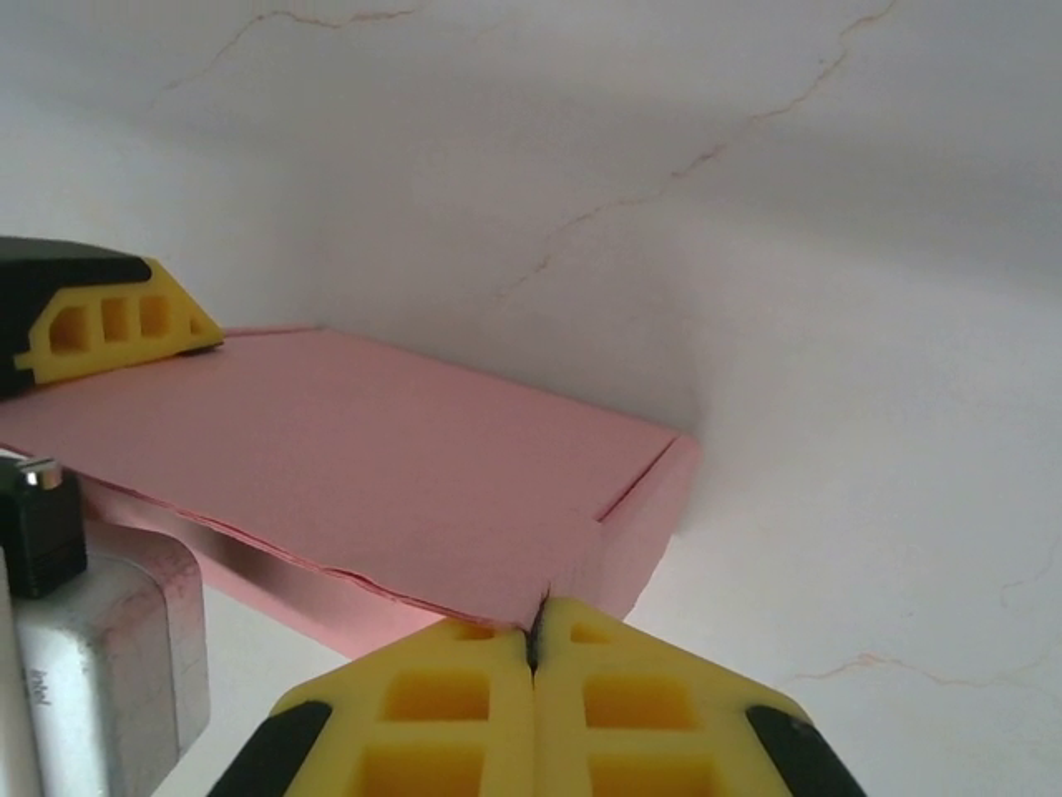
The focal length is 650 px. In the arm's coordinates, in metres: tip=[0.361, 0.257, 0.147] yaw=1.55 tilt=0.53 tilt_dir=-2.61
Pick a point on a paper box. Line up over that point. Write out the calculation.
Paper box: at (382, 482)
Spot straight below the gripper: (560, 603)
Error right in the picture ~ -0.033 m
Error up in the picture ~ 0.018 m
Picture right, in the arm's axes = (cos(yaw), sin(yaw)) = (cos(1.55), sin(1.55)) = (0.021, 1.000)
Picture up, in the arm's axes = (-sin(yaw), cos(yaw)) = (-1.000, 0.021)
Move = error right * picture right + error up * picture up = -0.033 * (0.021, 1.000) + 0.018 * (-1.000, 0.021) = (-0.019, -0.033) m
Goal = tip + move = (0.361, 0.257) + (-0.019, -0.033) = (0.342, 0.224) m
Length of the move = sqrt((-0.019)**2 + (-0.033)**2) = 0.038 m
Lined up to begin with (within 0.02 m)? 0.038 >= 0.02, so no
